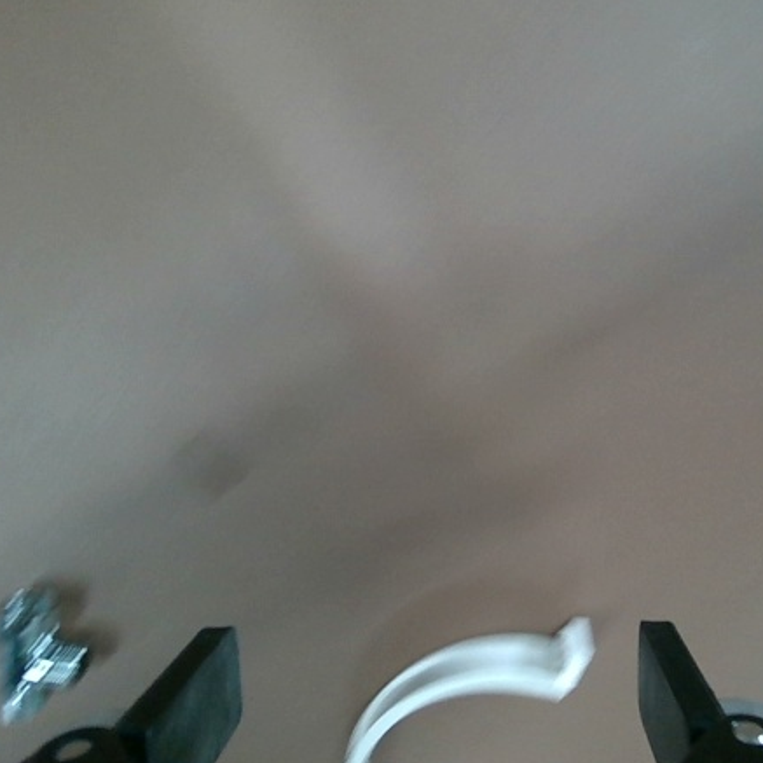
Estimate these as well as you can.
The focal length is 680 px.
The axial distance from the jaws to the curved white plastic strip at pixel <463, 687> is 15.0 centimeters.
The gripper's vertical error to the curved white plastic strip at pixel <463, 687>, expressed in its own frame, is 9.7 centimeters down.
